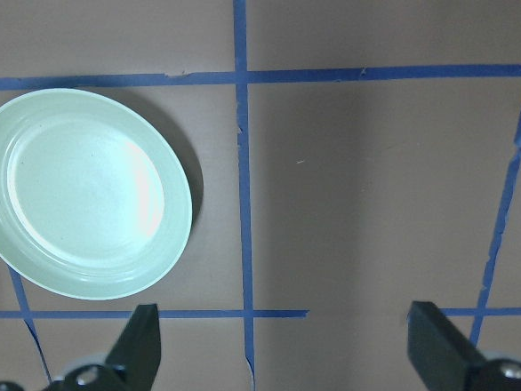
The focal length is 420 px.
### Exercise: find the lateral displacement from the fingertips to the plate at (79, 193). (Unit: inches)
6.9 inches left

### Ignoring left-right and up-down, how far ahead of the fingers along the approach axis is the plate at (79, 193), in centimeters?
approx. 22.4 centimeters

